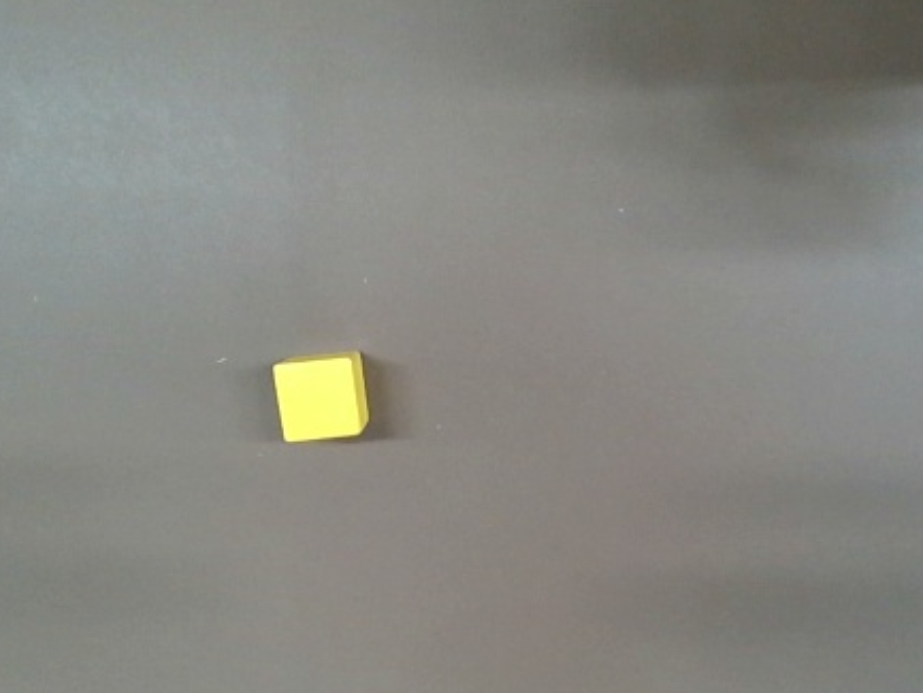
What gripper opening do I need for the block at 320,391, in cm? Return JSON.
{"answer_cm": 5.4}
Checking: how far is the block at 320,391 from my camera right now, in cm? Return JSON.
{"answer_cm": 51.2}
